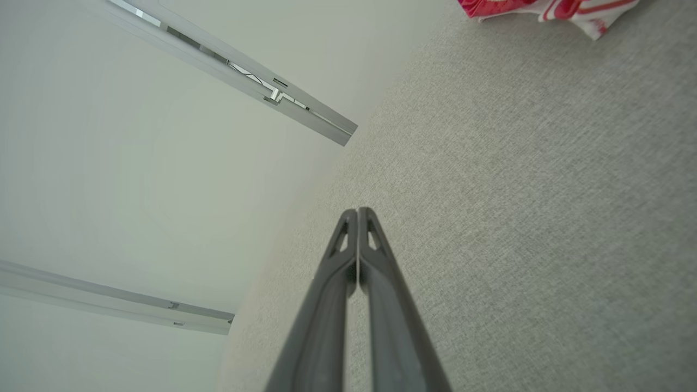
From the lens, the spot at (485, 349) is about 6 in away.
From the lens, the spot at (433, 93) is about 10 in away.
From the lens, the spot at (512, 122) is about 7 in away.
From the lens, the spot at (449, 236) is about 7 in away.
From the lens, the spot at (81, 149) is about 27 in away.
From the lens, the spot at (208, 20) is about 22 in away.
